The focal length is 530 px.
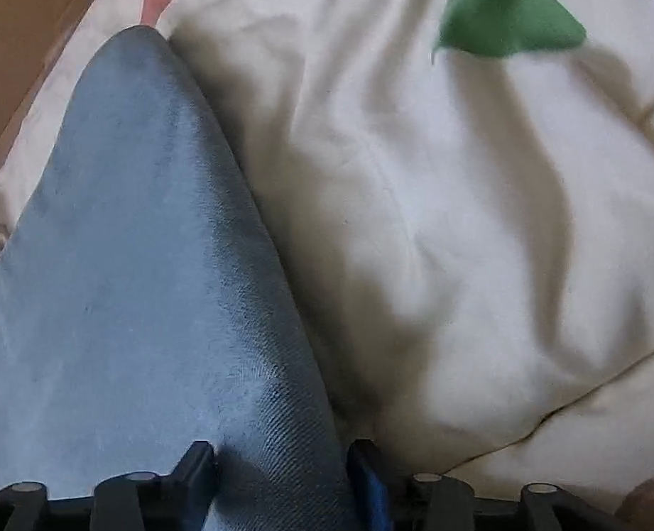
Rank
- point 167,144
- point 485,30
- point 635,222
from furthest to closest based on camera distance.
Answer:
point 167,144
point 485,30
point 635,222

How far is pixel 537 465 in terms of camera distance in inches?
4.65

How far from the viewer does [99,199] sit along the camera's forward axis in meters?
0.213

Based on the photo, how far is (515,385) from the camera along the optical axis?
12.1 cm

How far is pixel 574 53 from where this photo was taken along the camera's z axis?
0.402 ft

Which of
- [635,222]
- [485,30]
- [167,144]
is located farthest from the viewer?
[167,144]

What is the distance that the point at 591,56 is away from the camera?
0.392ft

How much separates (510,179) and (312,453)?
0.266 ft

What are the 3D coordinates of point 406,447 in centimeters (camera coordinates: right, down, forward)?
(2.3, 5.1, 14.3)

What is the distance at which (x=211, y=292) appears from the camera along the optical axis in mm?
146

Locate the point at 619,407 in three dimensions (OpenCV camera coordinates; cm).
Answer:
(6.9, 3.1, 10.8)

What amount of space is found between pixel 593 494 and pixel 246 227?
0.118 m

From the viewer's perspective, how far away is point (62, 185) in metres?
0.242

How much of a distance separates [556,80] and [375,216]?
0.225ft

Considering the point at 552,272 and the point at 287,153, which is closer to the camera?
the point at 552,272

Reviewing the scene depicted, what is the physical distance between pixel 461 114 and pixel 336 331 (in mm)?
77

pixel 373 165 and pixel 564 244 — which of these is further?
pixel 373 165

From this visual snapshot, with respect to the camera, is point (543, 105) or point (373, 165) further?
point (373, 165)

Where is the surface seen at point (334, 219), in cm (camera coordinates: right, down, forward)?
(0.2, -1.5, 17.4)

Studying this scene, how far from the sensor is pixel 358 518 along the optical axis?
106 millimetres

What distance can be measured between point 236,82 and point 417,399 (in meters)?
0.153

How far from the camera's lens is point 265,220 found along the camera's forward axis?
0.638 feet

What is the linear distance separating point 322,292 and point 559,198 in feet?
0.273
